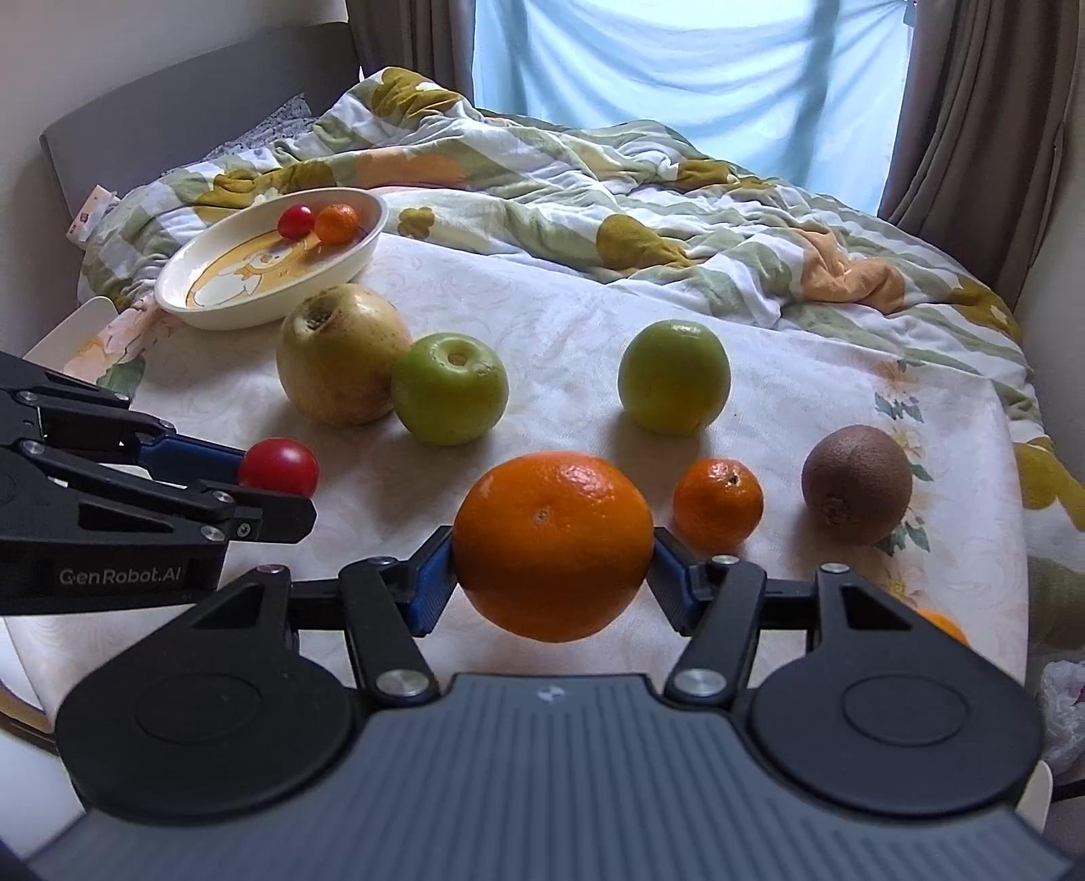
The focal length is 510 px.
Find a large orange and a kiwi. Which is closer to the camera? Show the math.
Large orange: pixel (551, 537), depth ≈ 11.0 cm
Kiwi: pixel (856, 475), depth ≈ 17.5 cm
Depths: 11.0 < 17.5
Answer: large orange
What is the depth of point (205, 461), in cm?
14.9
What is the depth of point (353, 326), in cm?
20.5
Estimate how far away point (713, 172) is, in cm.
94.8
